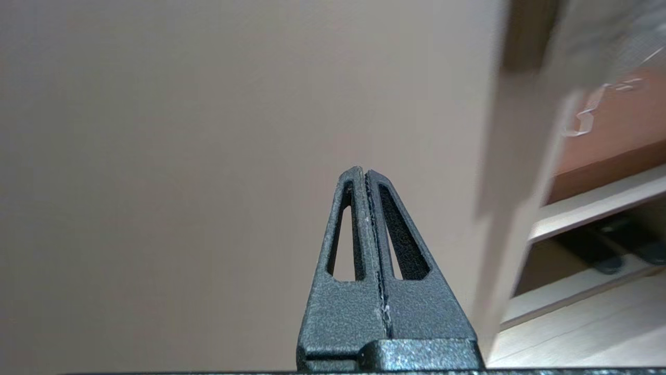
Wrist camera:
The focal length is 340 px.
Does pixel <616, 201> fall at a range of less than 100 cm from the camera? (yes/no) yes
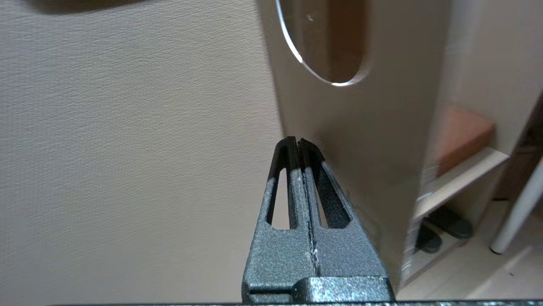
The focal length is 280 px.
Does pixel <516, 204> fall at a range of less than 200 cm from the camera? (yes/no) yes
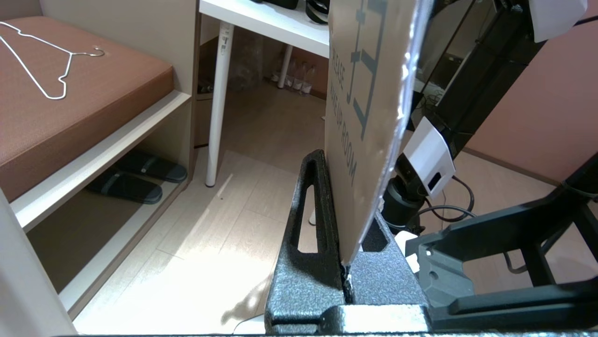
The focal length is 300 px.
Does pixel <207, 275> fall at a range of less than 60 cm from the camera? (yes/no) no
